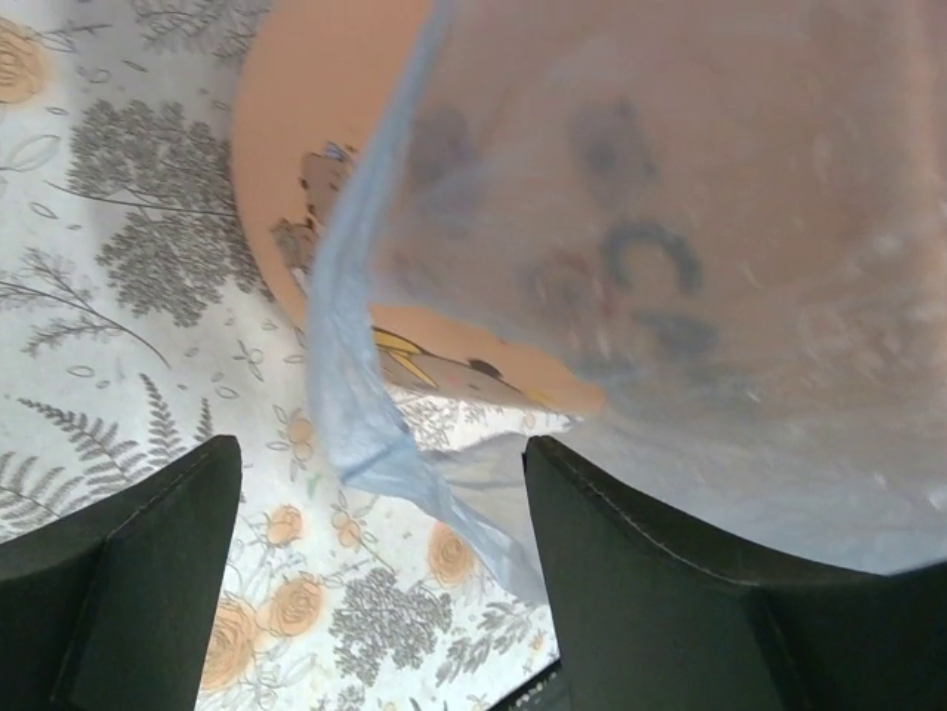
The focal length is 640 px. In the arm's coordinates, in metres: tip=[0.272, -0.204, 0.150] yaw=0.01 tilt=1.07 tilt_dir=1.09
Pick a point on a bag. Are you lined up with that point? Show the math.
Bag: pixel (685, 188)
Going straight down, the gripper lands at: (160, 412)
Gap right in the image ~ 0.024 m
Gap up in the image ~ 0.052 m
Image right, in the arm's axes = (cos(yaw), sin(yaw)) = (cos(0.01), sin(0.01)) = (1.000, 0.010)
Image up, in the arm's axes = (-sin(yaw), cos(yaw)) = (-0.010, 1.000)
Move = gap right * image right + gap up * image up = 0.024 * (1.000, 0.010) + 0.052 * (-0.010, 1.000) = (0.023, 0.052) m
Target = tip + move = (0.272, -0.204) + (0.023, 0.052) = (0.295, -0.152) m
Distance to move = sqrt(0.023**2 + 0.052**2) = 0.057 m
Lined up (within 0.02 m)? 0.057 >= 0.02, so no
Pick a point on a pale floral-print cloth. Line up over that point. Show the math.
Pale floral-print cloth: pixel (28, 329)
Going straight down, the gripper lands at: (160, 412)
Gap right in the image ~ -0.048 m
Gap up in the image ~ 0.031 m
Image right, in the arm's axes = (cos(yaw), sin(yaw)) = (cos(0.01), sin(0.01)) = (1.000, 0.010)
Image up, in the arm's axes = (-sin(yaw), cos(yaw)) = (-0.010, 1.000)
Move = gap right * image right + gap up * image up = -0.048 * (1.000, 0.010) + 0.031 * (-0.010, 1.000) = (-0.048, 0.031) m
Target = tip + move = (0.272, -0.204) + (-0.048, 0.031) = (0.224, -0.173) m
Distance to move = sqrt((-0.048)**2 + 0.031**2) = 0.057 m
Lined up to begin with (within 0.02 m)? 0.057 >= 0.02, so no
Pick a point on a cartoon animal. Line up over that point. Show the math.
Cartoon animal: pixel (324, 166)
Going straight down, the gripper lands at: (160, 412)
Gap right in the image ~ 0.024 m
Gap up in the image ~ 0.085 m
Image right, in the arm's axes = (cos(yaw), sin(yaw)) = (cos(0.01), sin(0.01)) = (1.000, 0.010)
Image up, in the arm's axes = (-sin(yaw), cos(yaw)) = (-0.010, 1.000)
Move = gap right * image right + gap up * image up = 0.024 * (1.000, 0.010) + 0.085 * (-0.010, 1.000) = (0.023, 0.085) m
Target = tip + move = (0.272, -0.204) + (0.023, 0.085) = (0.295, -0.119) m
Distance to move = sqrt(0.023**2 + 0.085**2) = 0.088 m
Lined up to begin with (within 0.02 m)? 0.088 >= 0.02, so no
